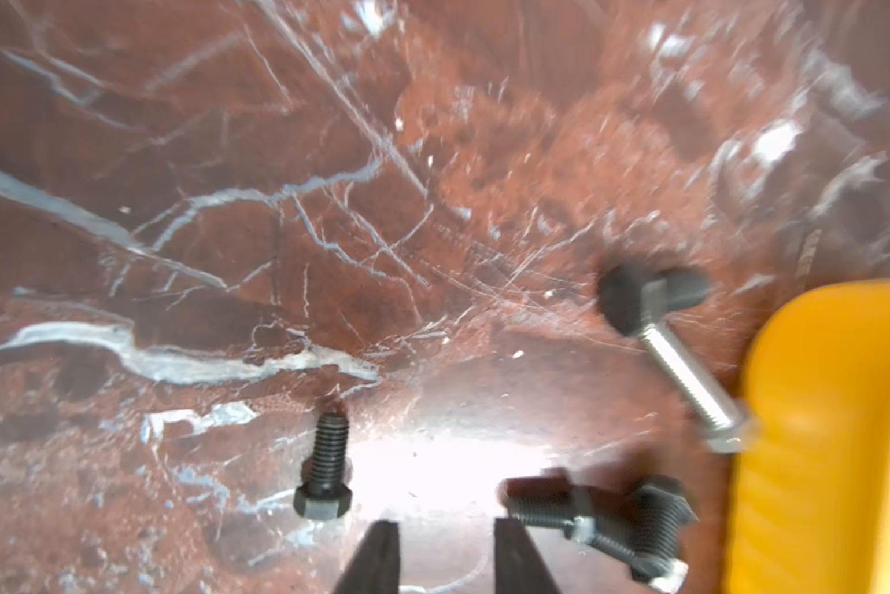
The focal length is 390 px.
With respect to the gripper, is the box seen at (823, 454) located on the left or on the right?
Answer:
right
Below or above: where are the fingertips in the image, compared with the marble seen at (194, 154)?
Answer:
below
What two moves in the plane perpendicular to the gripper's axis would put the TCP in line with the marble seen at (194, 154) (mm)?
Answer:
left 81 mm, up 76 mm
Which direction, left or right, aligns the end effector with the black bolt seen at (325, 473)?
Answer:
left
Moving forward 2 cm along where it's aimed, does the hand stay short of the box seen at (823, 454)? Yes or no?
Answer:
yes
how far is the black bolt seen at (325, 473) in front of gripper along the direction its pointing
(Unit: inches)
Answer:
1.5 in
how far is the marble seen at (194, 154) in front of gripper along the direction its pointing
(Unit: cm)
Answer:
7.2 cm
